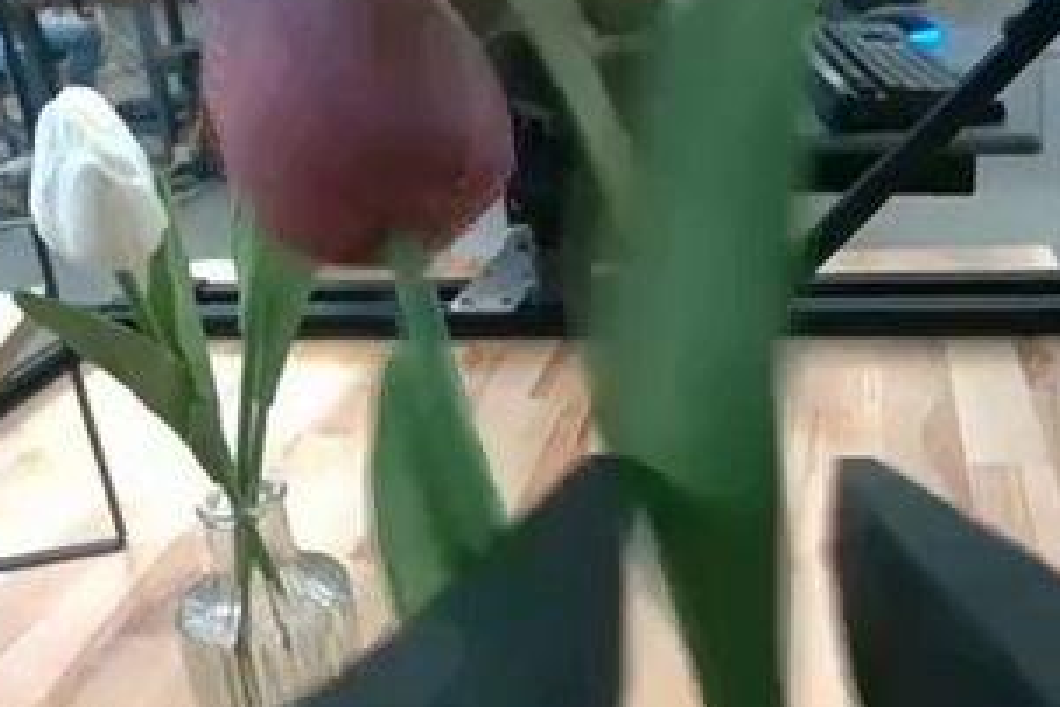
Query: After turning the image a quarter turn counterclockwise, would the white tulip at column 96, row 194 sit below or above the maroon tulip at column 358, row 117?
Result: below
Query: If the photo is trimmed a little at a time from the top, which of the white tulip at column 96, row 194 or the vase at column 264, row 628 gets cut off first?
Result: the white tulip
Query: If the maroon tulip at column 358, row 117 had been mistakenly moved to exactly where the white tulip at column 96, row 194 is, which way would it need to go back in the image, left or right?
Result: right
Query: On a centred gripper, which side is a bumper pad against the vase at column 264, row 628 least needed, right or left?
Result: right
